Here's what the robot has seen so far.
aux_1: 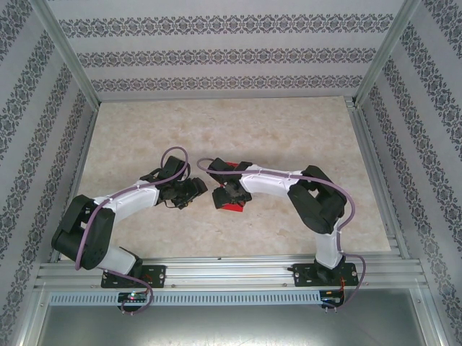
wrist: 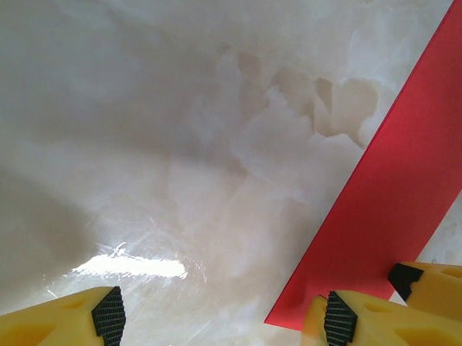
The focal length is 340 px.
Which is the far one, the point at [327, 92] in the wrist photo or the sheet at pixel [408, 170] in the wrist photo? The farther one is the sheet at pixel [408, 170] in the wrist photo.
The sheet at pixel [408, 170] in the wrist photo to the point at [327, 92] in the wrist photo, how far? They're about 8.1 cm apart.
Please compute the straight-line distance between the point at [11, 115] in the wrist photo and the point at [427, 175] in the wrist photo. It's about 20.2 cm.
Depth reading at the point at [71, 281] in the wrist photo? Looks like 10.2 cm.
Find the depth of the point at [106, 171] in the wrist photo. 9.7 cm from the camera.
